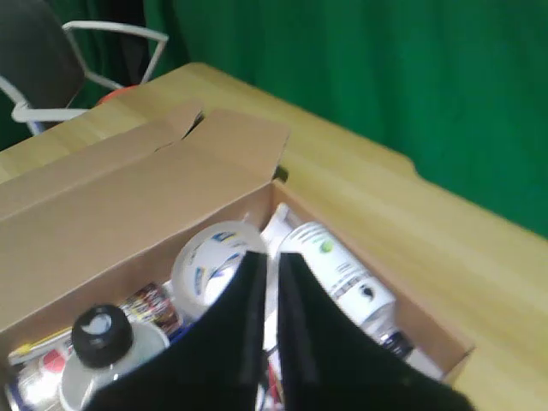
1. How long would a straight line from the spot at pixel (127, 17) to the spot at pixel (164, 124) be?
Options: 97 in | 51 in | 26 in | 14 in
26 in
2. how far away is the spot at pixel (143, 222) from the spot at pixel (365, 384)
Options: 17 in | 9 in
17 in
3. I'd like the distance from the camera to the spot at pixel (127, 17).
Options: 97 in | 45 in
45 in
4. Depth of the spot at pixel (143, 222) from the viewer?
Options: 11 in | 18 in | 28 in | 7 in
18 in
